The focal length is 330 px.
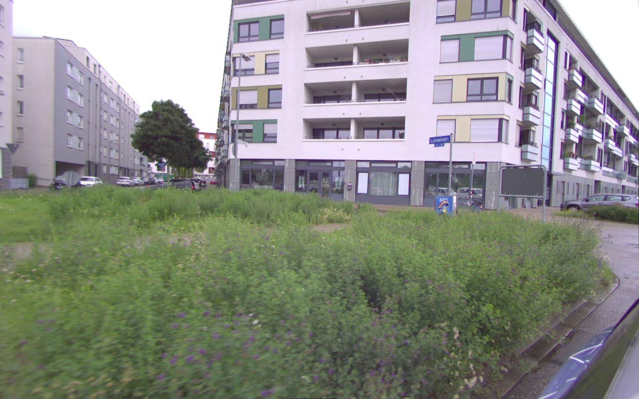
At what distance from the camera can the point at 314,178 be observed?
33409 mm

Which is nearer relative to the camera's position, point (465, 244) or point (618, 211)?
point (465, 244)

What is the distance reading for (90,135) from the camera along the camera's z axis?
47457 millimetres

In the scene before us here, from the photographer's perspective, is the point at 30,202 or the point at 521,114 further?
the point at 521,114

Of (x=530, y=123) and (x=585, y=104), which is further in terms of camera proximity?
(x=585, y=104)

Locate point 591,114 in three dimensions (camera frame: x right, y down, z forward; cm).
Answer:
(3533, -1004, 4224)

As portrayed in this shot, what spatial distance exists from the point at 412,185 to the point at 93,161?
46.7m

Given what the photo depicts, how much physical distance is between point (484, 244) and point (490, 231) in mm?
218

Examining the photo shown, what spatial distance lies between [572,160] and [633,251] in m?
29.6

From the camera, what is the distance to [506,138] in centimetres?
2356

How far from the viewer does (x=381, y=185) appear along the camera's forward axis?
25798 mm

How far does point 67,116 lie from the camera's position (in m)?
40.3

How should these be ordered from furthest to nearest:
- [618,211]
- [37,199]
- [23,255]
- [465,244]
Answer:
[618,211]
[37,199]
[465,244]
[23,255]

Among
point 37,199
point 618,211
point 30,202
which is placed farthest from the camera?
point 618,211

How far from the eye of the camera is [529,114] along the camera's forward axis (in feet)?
81.8

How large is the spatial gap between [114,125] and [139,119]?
124 ft

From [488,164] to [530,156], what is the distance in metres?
4.46

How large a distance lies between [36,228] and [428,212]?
8998 mm

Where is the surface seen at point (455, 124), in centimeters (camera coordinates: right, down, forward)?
(1014, -496, 2390)

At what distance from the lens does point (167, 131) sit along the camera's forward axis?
2763 cm

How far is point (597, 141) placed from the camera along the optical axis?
4116cm

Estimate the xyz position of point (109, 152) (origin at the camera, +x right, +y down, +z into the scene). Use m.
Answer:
(-35.57, -7.22, 57.09)

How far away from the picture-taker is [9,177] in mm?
28251
